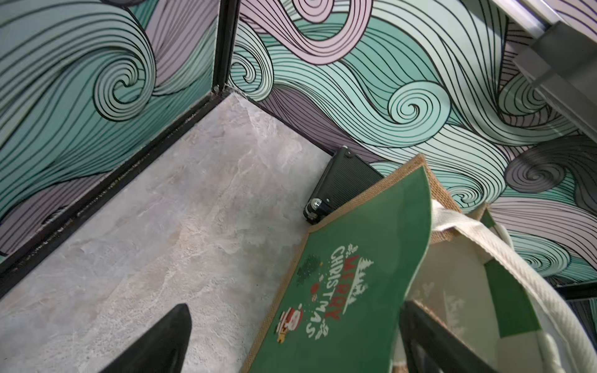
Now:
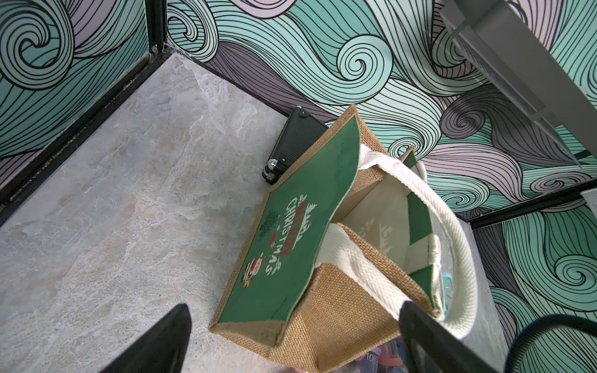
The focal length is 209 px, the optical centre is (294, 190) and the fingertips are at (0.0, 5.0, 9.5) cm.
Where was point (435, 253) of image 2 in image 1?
[556, 366]
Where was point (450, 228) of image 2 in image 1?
[563, 325]
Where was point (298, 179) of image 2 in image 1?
[346, 225]
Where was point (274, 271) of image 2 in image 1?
[318, 336]
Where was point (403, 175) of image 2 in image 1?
[488, 242]
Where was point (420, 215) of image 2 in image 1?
[514, 298]
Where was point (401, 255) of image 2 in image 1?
[489, 349]
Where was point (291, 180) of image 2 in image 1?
[336, 224]
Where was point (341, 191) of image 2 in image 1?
[411, 256]
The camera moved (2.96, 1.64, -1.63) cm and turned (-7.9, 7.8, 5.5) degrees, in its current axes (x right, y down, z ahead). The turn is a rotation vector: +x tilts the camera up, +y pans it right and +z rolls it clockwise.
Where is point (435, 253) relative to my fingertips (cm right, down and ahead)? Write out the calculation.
Match in image 1: (556, 366)
Lens distortion: small
Corrected for the turn = (556, 366) rotated by (7.9, -7.8, -5.5) degrees = (487, 284)
Parallax in x = 487 - 435 = 52 px
Pixels from centre = 487 - 294 = 193 px
Depth = (focal length * move right - pixels from centre * move ahead) / parallax = (209 * 2.96 - 193 * (-1.63)) / 52 = (618.64 - (-314.59)) / 52 = 933.23 / 52 = 17.9 cm
Right of the camera ~ 12.0 cm
Down from the camera ~ 5.1 cm
From the fingertips = (right, down, depth) - fingertips = (12.0, 5.1, 17.9) - (0.0, 5.0, 9.5) = (12.0, 0.1, 8.4) cm
Between the fingers? no
